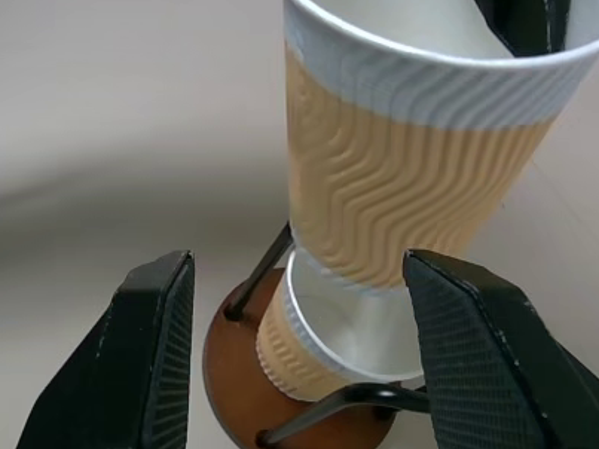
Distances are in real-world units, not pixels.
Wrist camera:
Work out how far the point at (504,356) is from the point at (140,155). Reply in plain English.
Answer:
The point at (504,356) and the point at (140,155) are 30.0cm apart.
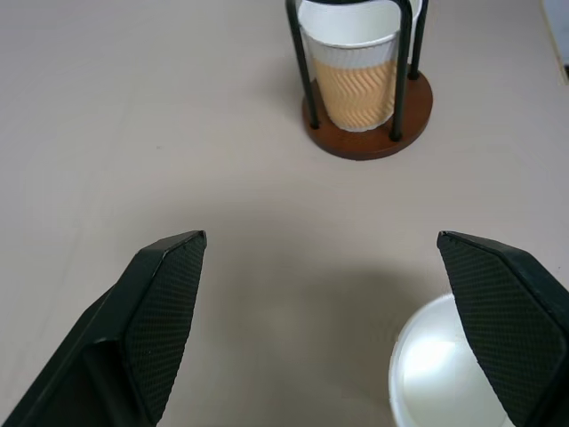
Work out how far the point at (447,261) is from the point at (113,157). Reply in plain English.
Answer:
The point at (447,261) and the point at (113,157) are 32.4cm apart.
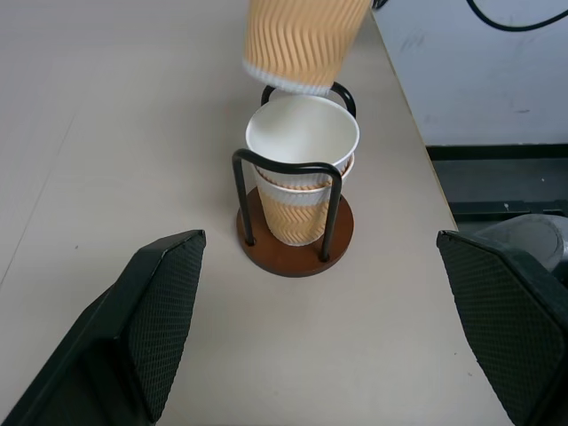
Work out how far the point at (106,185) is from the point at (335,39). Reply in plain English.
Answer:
The point at (106,185) and the point at (335,39) are 27.2cm apart.
